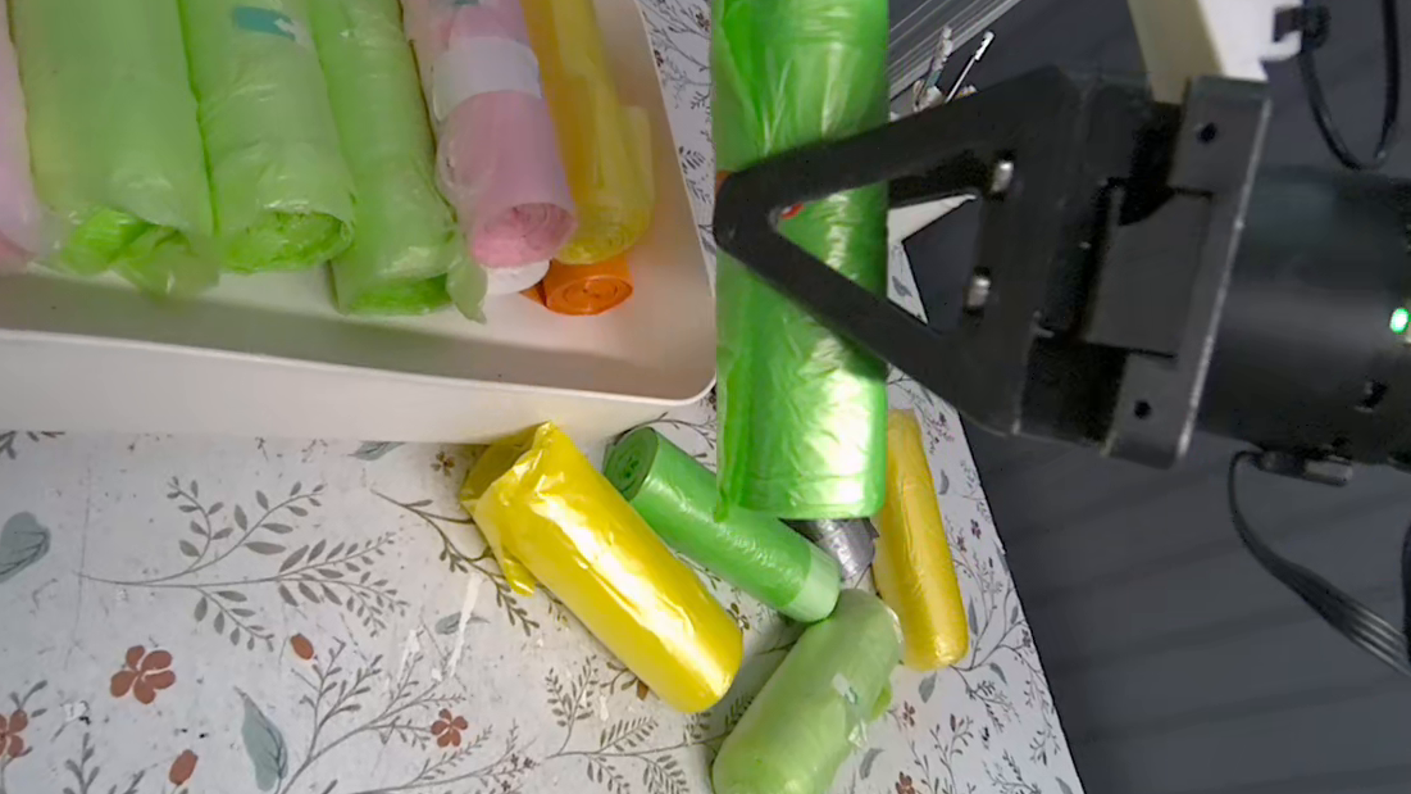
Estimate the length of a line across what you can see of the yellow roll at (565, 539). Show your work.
Physical span ≈ 14.4 cm
Endpoints: (484, 452), (716, 701)
Apparent span = √((716 − 484)² + (701 − 452)²) = 340 px
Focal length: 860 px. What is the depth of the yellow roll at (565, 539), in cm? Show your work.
Distance = focal length × physical span ÷ apparent span = 860 × 14.4 ÷ 340 = 36.4 cm
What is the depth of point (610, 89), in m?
0.396
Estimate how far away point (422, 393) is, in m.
0.291
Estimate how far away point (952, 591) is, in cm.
55.4
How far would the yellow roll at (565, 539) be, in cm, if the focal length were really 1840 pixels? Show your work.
Distance = focal length × physical span ÷ apparent span = 1840 × 14.4 ÷ 340 = 77.9 cm
